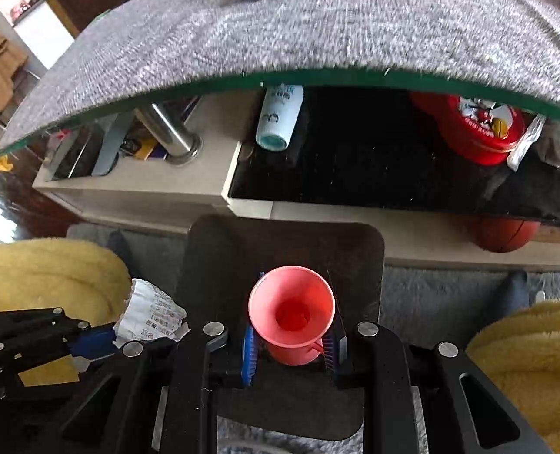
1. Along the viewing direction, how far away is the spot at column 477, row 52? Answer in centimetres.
7.9 cm
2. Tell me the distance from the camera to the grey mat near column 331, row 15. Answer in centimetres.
11.1 cm
